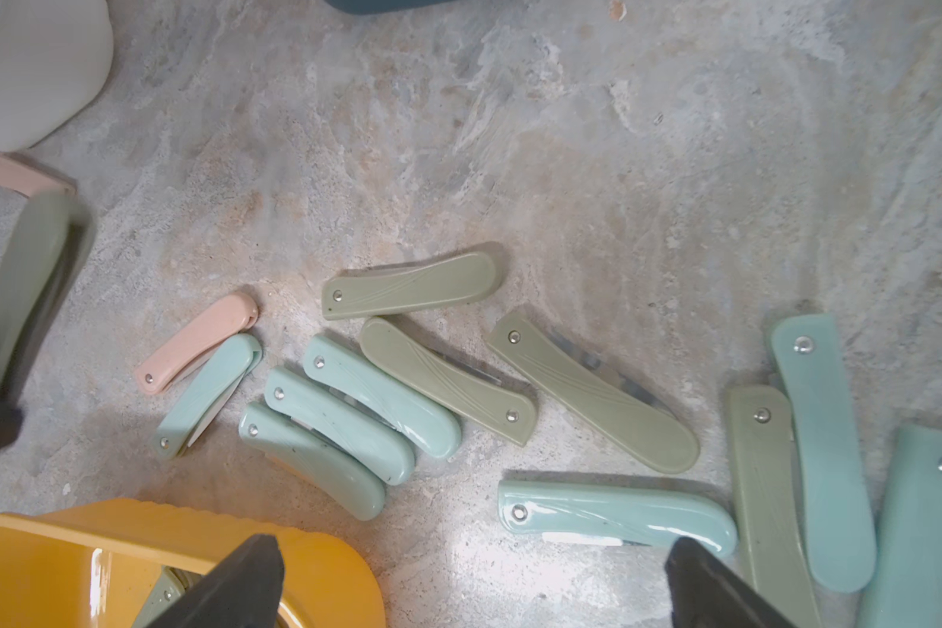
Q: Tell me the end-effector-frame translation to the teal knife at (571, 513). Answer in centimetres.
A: 4.4 right, 6.1 down, 6.0 forward
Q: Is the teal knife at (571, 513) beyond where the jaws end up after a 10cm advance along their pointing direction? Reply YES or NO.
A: NO
